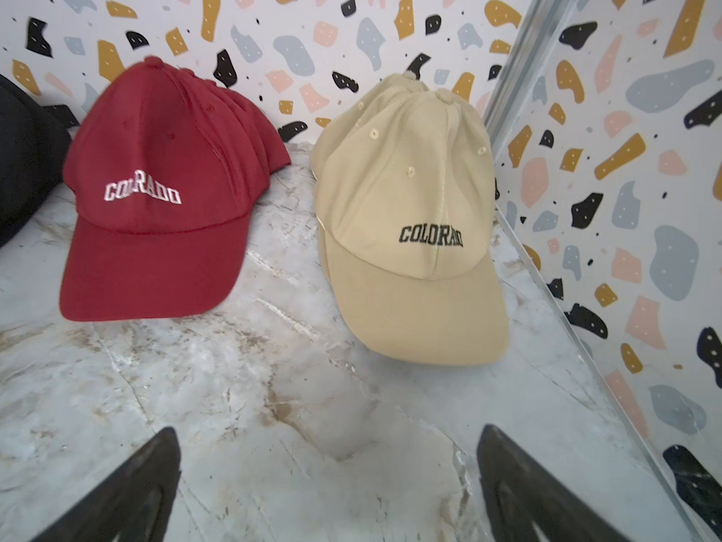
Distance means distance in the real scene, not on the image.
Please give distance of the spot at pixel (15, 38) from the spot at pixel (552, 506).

643 millimetres.

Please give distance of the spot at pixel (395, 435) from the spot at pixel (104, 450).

199 millimetres.

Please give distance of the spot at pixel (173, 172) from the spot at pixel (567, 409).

390 millimetres.

